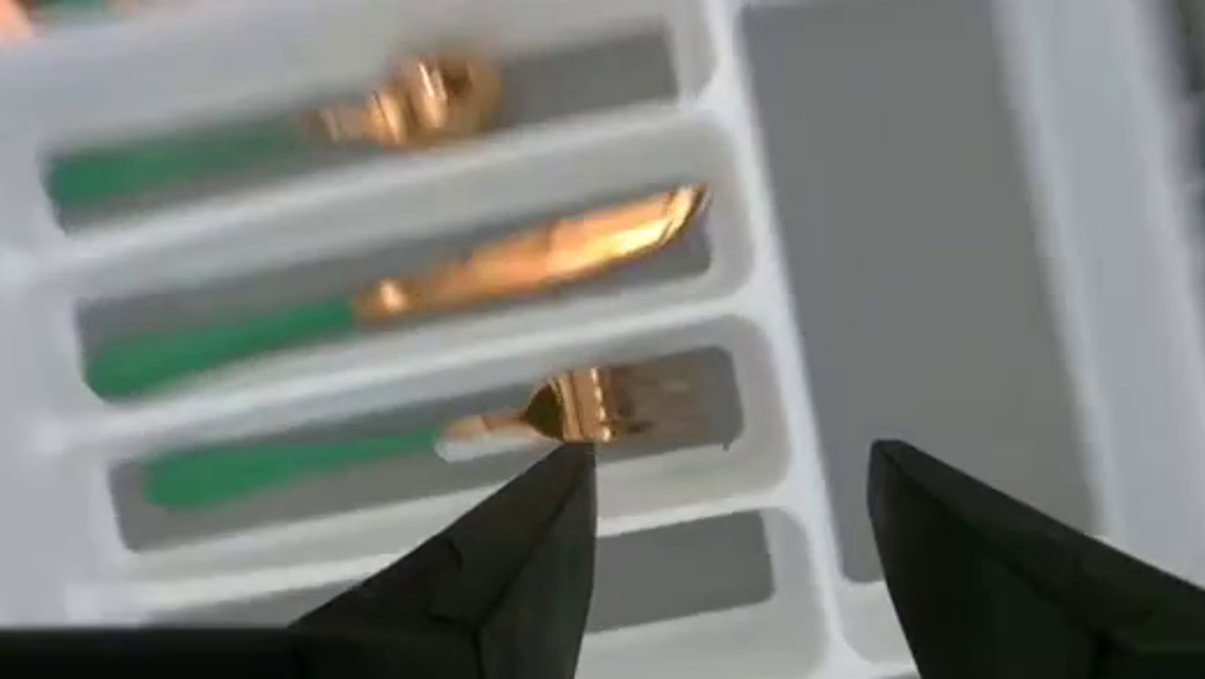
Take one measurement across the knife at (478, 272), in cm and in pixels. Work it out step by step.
Physical size ≈ 22.8 cm
Endpoints: (86, 376), (695, 216)
Size in the image = sqrt((695 - 86)^2 + (376 - 216)^2) = 630 px
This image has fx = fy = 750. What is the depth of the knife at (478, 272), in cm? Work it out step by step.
Depth = focal length * physical size / size in the image = 750 * 22.8 / 630 = 27.1 cm
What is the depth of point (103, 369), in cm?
26.9
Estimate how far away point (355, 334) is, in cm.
27.0
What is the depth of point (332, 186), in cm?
25.8
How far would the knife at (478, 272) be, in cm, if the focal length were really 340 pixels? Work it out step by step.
Depth = focal length * physical size / size in the image = 340 * 22.8 / 630 = 12.3 cm
